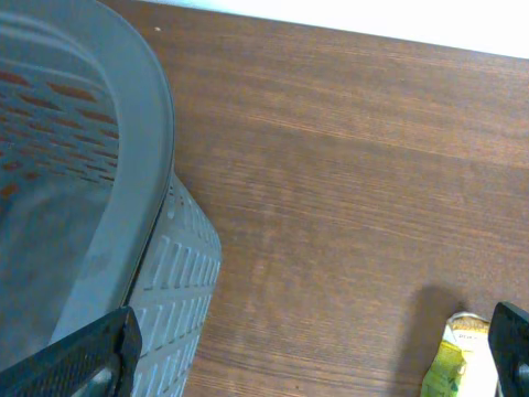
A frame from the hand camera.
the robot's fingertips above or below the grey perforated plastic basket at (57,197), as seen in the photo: below
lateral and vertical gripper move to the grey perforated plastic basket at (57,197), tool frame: 28.2 cm to the left and 9.6 cm down
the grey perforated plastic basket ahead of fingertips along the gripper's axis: 27.5 cm
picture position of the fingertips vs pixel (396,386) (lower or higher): higher
